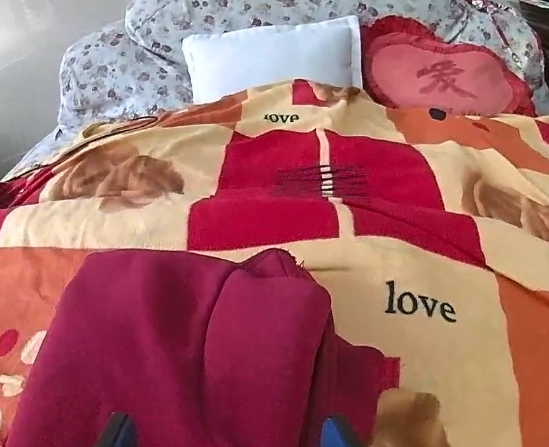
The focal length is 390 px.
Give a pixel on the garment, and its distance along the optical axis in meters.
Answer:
(182,393), 0.171 meters

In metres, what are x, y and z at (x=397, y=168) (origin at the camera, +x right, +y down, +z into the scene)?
(0.150, -0.073, 0.463)

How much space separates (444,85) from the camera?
77.5 cm

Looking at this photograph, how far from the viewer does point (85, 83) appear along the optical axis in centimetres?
93.8

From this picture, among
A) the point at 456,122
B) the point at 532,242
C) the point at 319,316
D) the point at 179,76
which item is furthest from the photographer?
the point at 179,76

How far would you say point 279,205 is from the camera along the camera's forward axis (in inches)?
13.42

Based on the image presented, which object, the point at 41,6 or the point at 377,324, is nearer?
the point at 377,324

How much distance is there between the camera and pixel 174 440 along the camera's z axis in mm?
149

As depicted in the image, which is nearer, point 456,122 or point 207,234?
point 207,234

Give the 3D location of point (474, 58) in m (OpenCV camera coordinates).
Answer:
(0.471, -0.414, 0.787)

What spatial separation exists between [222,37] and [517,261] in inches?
31.65

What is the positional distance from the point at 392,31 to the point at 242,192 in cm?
69.1

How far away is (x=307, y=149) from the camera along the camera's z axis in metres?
0.512

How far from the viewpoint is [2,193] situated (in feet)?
1.893

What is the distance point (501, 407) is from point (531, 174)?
1.254 feet

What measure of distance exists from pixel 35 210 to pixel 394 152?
44.8 cm

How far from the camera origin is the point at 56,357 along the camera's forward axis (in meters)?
0.193

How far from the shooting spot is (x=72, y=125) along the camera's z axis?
3.279 ft
